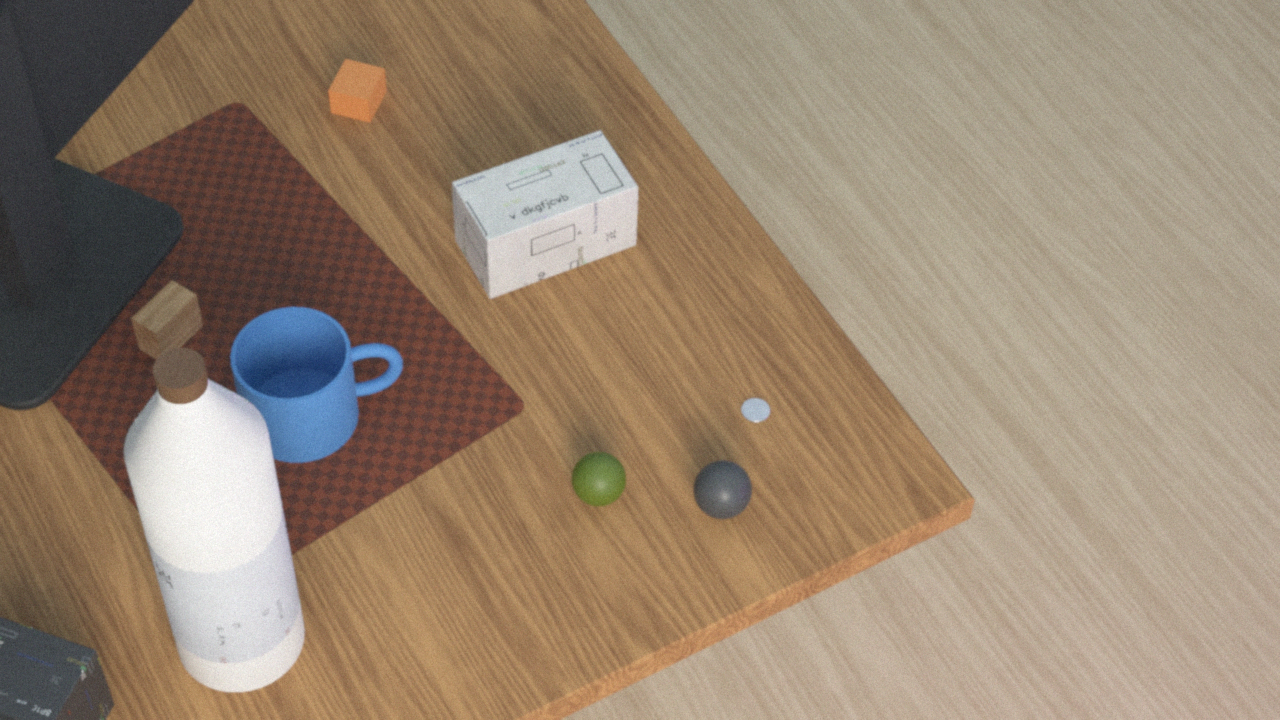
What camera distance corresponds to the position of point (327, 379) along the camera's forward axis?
1685 millimetres

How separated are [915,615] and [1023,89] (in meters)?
0.864

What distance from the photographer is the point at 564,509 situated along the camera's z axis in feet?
5.332

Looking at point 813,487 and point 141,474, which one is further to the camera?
point 813,487

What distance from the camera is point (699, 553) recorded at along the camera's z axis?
160.5 cm

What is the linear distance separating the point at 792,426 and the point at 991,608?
38.05 inches

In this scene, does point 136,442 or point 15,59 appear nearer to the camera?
point 136,442

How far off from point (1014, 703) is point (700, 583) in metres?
1.003

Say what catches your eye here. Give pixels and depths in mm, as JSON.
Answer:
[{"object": "mug", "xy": [301, 368], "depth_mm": 1690}, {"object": "ball", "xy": [598, 479], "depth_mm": 1598}]

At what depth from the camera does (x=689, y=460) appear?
165.4cm

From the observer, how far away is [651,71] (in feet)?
10.077

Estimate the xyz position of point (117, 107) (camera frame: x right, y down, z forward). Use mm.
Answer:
(-434, -210, 1855)

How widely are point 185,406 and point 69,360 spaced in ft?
1.331

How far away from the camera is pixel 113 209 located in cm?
177.4

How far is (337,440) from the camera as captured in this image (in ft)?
5.393

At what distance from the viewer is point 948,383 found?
9.056 ft

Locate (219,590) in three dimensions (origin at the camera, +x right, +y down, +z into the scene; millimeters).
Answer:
(-268, 147, 1422)

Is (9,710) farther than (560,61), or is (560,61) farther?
(560,61)
